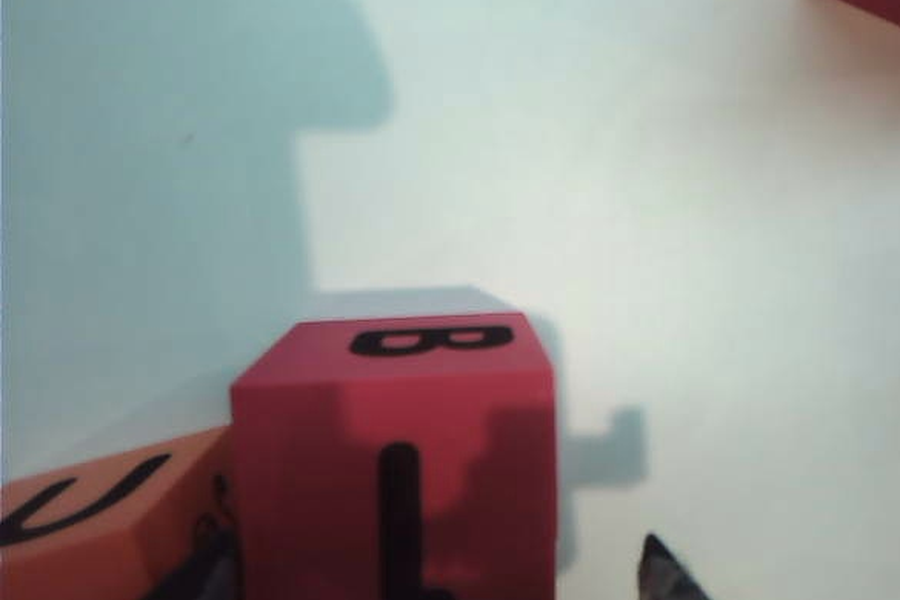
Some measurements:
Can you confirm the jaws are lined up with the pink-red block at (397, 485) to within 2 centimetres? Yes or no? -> Yes.
